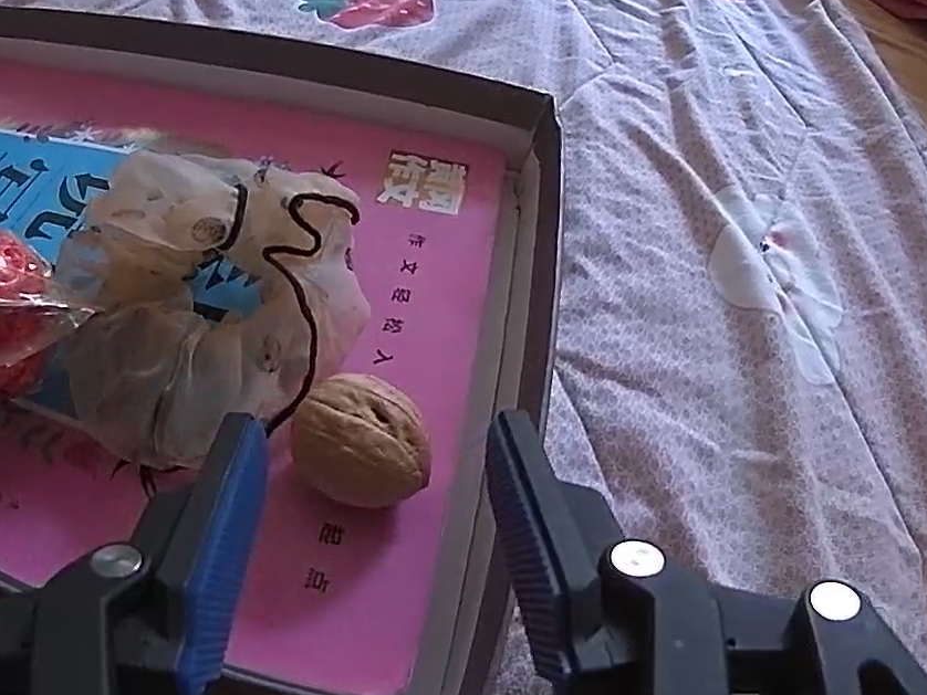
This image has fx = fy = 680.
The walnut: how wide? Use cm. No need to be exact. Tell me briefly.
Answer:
Maybe 3 cm.
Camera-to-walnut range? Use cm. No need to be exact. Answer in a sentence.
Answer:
It's roughly 15 cm from the lens.
